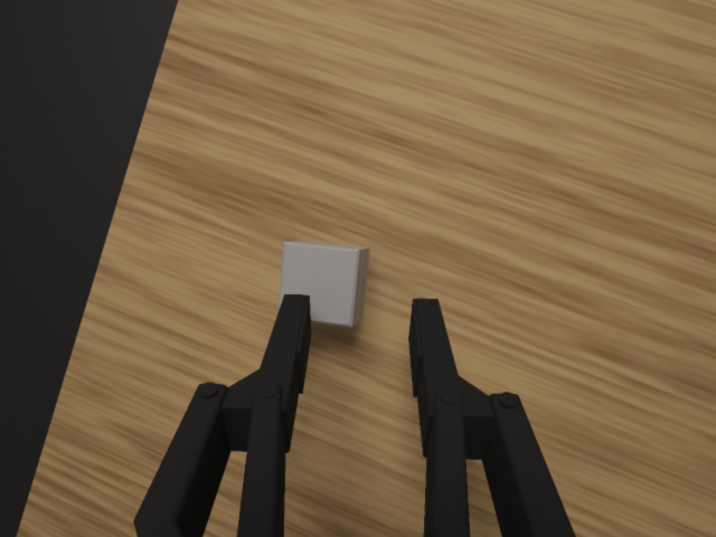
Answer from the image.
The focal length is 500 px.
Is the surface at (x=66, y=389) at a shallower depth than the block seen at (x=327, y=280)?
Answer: Nope
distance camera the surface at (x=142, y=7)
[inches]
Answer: The surface at (x=142, y=7) is at a depth of 8.4 inches.
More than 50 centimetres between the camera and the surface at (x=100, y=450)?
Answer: Nope
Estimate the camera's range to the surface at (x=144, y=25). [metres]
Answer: The distance between the lens and the surface at (x=144, y=25) is 0.215 metres.
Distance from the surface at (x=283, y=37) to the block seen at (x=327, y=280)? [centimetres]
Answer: The block seen at (x=327, y=280) and the surface at (x=283, y=37) sit about 10.2 centimetres from each other.
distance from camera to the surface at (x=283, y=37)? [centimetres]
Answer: From the lens, the surface at (x=283, y=37) is about 20.3 centimetres away.
